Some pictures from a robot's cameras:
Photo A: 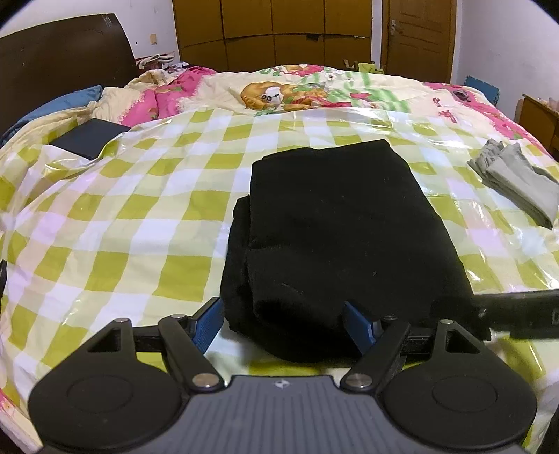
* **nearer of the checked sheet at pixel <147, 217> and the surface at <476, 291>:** The surface at <476, 291>
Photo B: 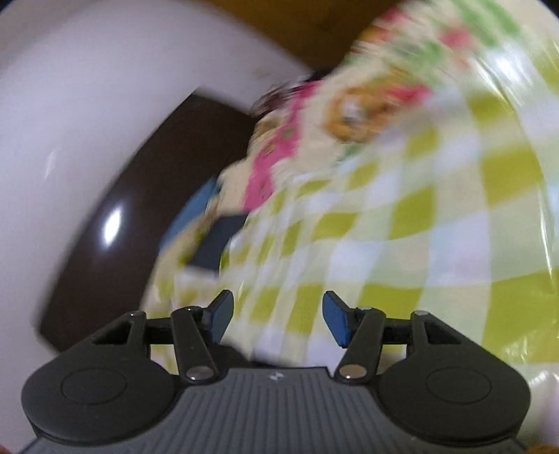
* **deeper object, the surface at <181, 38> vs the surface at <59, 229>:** The surface at <181, 38>
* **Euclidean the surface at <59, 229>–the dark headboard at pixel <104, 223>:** 27 cm
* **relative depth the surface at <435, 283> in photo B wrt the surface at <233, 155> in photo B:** -107 cm
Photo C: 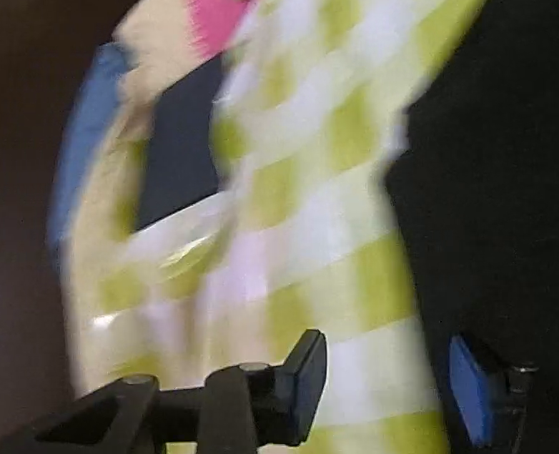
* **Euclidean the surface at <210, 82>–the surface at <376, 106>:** 39 cm
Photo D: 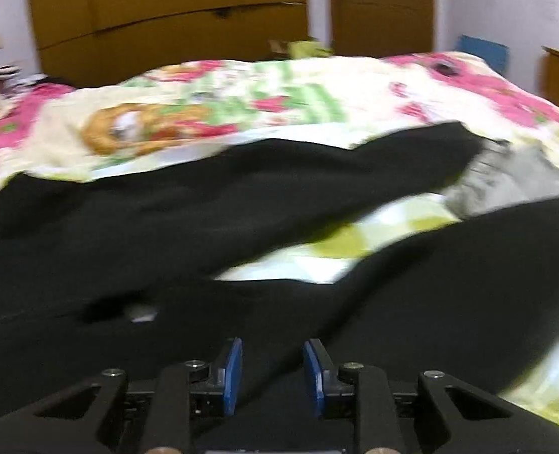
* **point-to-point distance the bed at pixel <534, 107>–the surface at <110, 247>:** 97 cm
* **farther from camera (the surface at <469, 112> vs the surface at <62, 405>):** The surface at <469, 112>
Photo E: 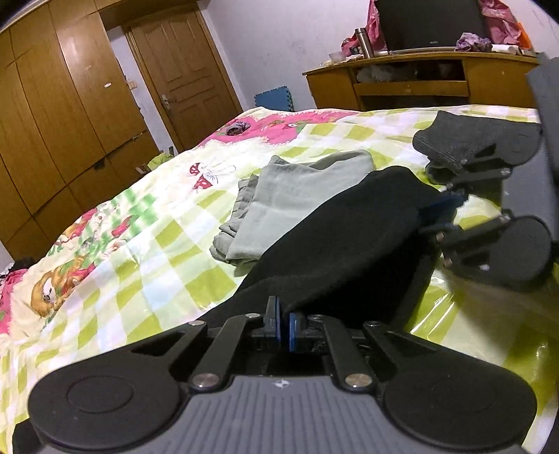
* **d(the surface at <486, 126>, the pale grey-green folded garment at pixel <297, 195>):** 36 cm
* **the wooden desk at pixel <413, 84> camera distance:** 87 cm
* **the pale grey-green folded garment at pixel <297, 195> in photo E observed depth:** 36 cm
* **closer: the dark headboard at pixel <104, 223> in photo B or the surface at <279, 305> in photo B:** The surface at <279, 305> in photo B
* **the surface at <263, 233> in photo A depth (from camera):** 20 cm
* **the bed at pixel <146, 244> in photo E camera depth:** 47 cm
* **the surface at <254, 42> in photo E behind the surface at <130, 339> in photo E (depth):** 173 cm
